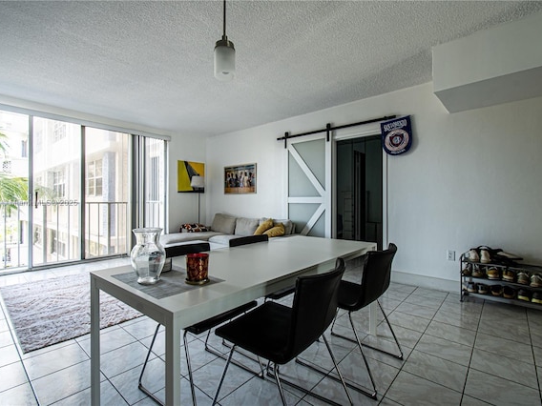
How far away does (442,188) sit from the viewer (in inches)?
135

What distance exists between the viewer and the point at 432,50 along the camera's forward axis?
2647mm

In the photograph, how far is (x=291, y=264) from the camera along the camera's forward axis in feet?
5.18

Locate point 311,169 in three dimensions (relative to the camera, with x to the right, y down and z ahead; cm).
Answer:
(66, -56, 457)

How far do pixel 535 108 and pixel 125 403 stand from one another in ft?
14.1

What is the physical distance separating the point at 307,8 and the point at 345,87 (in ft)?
5.41

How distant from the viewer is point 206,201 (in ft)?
20.7

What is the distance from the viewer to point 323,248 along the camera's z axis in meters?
2.15

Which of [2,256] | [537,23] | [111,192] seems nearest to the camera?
[537,23]

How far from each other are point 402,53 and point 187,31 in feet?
6.70

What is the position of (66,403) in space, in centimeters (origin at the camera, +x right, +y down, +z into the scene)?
(-112, 110, 146)

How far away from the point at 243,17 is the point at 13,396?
290 centimetres

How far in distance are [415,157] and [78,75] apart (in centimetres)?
417

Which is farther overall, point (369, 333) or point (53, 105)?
point (53, 105)

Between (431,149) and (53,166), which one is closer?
(431,149)

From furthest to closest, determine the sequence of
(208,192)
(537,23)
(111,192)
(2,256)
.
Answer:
(208,192) → (111,192) → (2,256) → (537,23)

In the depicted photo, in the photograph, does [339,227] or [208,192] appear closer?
[339,227]

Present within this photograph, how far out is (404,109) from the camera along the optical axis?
3662 millimetres

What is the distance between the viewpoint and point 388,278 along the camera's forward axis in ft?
6.73

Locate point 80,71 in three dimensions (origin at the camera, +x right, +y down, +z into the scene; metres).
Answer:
(-2.09, -1.45, 2.93)

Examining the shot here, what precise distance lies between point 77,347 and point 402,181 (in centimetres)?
388

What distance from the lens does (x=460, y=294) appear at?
3113mm

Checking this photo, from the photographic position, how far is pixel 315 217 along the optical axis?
14.9ft
